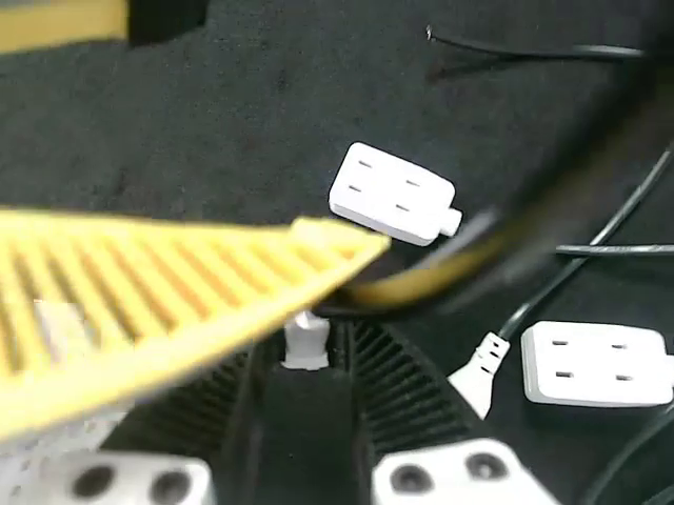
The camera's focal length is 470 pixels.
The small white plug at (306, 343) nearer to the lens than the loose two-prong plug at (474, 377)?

Yes.

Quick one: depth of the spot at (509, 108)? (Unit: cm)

21.7 cm.

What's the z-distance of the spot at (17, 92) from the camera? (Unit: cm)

24.1 cm.

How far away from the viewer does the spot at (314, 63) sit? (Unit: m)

0.229 m.

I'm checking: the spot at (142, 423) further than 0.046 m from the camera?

Yes.

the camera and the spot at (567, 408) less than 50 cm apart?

Yes.

